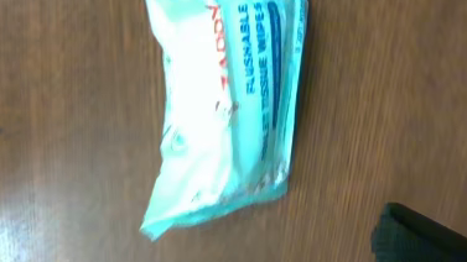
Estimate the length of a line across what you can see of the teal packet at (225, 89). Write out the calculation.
Physical size ≈ 5.5 cm
Endpoints: (167, 89), (297, 89)
Apparent size = 297 − 167 = 130 px
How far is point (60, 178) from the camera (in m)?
0.208
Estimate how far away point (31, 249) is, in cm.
21.9
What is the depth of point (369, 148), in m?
0.208
